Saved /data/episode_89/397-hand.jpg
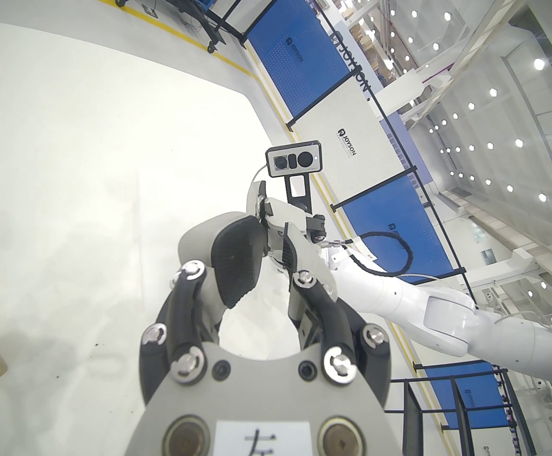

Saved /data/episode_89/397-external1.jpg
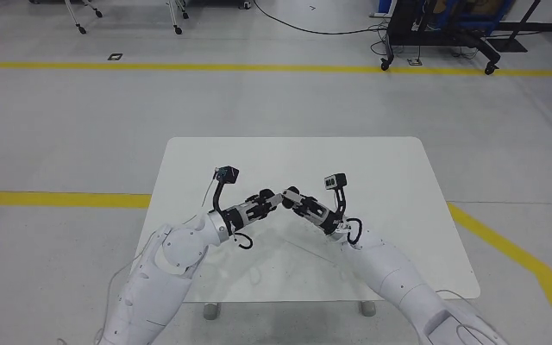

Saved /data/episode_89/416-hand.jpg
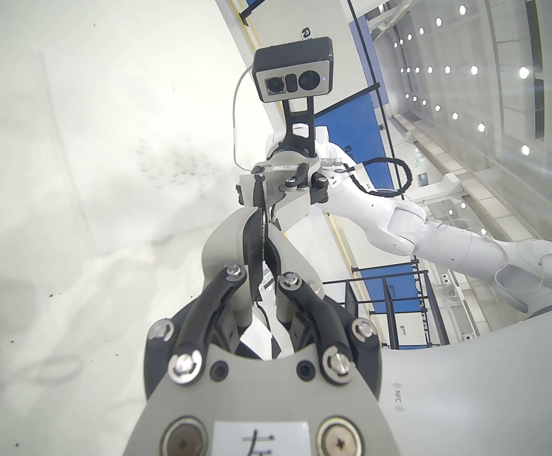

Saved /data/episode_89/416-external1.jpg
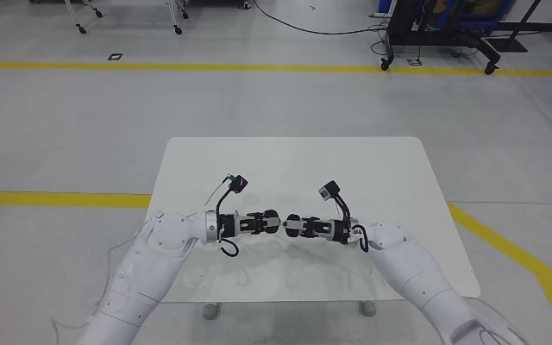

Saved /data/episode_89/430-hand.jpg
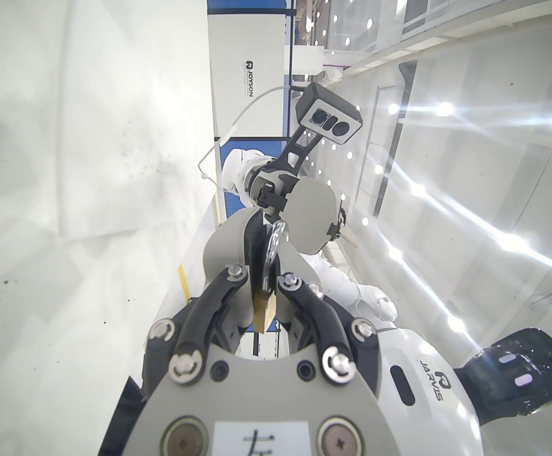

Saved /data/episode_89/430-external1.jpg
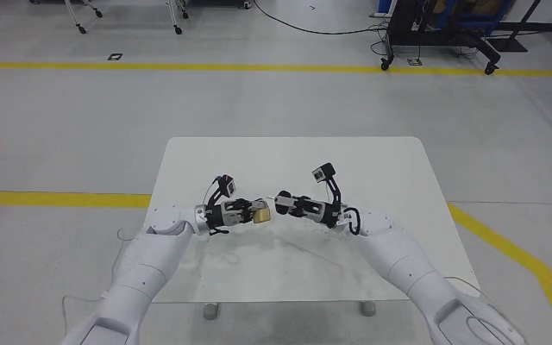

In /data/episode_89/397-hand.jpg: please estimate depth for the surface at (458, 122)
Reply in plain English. I'd say 5.10 m.
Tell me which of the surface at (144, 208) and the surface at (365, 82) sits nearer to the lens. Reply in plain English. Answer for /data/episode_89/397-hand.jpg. It's the surface at (144, 208).
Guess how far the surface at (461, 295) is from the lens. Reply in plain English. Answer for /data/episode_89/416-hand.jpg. Around 4.21 m.
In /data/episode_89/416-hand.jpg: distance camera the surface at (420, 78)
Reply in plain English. Roughly 5.64 m.
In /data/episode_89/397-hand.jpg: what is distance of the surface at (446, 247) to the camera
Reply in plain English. Estimated at 2.44 m.
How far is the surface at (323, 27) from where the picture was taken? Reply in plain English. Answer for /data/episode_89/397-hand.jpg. It's about 2.30 m away.
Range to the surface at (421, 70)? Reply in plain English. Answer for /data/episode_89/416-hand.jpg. Depth: 5.59 m.
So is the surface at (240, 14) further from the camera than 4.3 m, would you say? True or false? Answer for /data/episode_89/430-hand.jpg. false
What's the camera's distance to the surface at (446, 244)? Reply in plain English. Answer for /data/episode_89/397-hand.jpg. The depth is 2.43 m.
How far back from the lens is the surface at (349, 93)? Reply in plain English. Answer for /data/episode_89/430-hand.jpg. Roughly 7.57 m.
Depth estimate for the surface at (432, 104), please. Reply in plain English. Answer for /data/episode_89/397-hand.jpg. Somewhere near 5.31 m.
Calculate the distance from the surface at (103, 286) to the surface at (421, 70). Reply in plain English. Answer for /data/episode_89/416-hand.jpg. The distance is about 8.51 m.
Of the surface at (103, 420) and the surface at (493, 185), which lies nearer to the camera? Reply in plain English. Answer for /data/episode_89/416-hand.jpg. The surface at (103, 420) sits closer.
